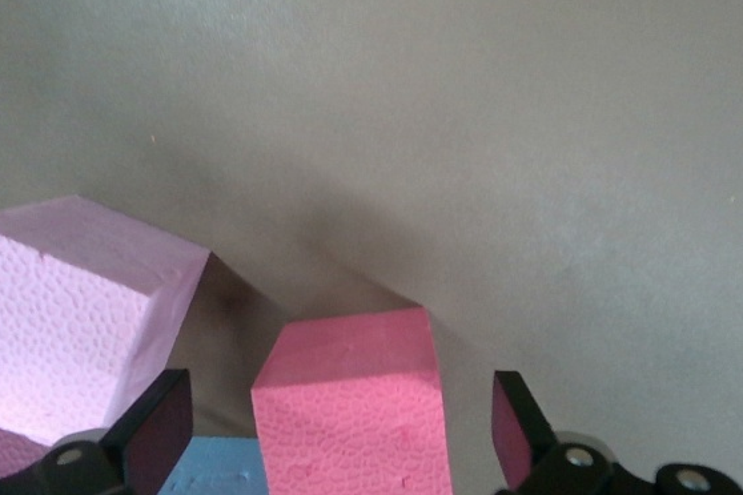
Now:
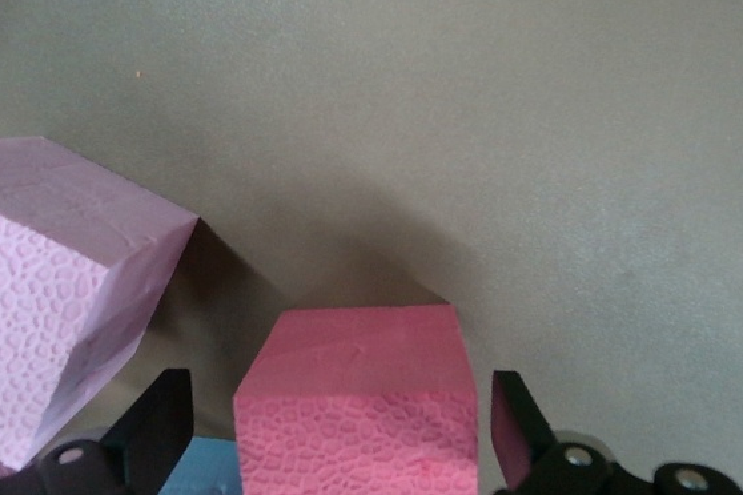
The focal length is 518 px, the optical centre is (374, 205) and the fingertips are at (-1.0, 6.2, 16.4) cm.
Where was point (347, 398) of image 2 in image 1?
[339, 383]
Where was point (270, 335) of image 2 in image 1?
[277, 342]
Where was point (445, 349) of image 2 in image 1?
[416, 341]
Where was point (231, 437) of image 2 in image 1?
[250, 431]
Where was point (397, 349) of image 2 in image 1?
[378, 344]
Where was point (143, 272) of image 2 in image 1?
[171, 299]
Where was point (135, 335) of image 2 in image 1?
[165, 352]
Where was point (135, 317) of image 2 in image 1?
[165, 336]
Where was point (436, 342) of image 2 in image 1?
[409, 337]
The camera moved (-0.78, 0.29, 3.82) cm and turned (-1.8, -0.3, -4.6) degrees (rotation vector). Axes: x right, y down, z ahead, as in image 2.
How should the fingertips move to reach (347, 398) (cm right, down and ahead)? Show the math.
Same point in image 1: (339, 383)
Lens distortion: small
Without the rotation = (339, 383) rotated by (1.8, 0.3, 4.6) degrees = (329, 362)
Disparity in y = 362 - 398 = -36 px
Pixels from centre = 362 - 205 = 157 px
Depth = (focal length * move down - pixels from centre * move ahead) / disparity = (518 * 0.29 - 157 * 3.82) / (-36) = (150.22 - 599.74) / (-36) = -449.52 / (-36) = 12.5 cm
Right of the camera = (x - centre x) * depth / focal length = (347 - 374) * 12.5 / 518 = -0.7 cm
Down from the camera = (y - centre y) * depth / focal length = (398 - 205) * 12.5 / 518 = 4.7 cm
Offset = (right, down, depth) - fingertips = (-0.7, 4.7, 12.5) - (-1.0, 6.2, 16.4) = (0.3, -1.5, -3.9) cm
Would closing now pinch that exact spot? no
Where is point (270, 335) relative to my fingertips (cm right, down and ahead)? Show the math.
Same point in image 1: (277, 342)
Lens distortion: small
Without the rotation = (277, 342) rotated by (1.8, 0.3, 4.6) degrees = (271, 317)
Disparity in y = 317 - 335 = -18 px
Pixels from centre = 317 - 205 = 112 px
Depth = (focal length * move down - pixels from centre * move ahead) / disparity = (518 * 0.29 - 112 * 3.82) / (-18) = (150.22 - 427.84) / (-18) = -277.62 / (-18) = 15.4 cm
Right of the camera = (x - centre x) * depth / focal length = (270 - 374) * 15.4 / 518 = -3.1 cm
Down from the camera = (y - centre y) * depth / focal length = (335 - 205) * 15.4 / 518 = 3.9 cm
Offset = (right, down, depth) - fingertips = (-3.1, 3.9, 15.4) - (-1.0, 6.2, 16.4) = (-2.1, -2.3, -1.0) cm
Would closing now pinch that exact spot? no
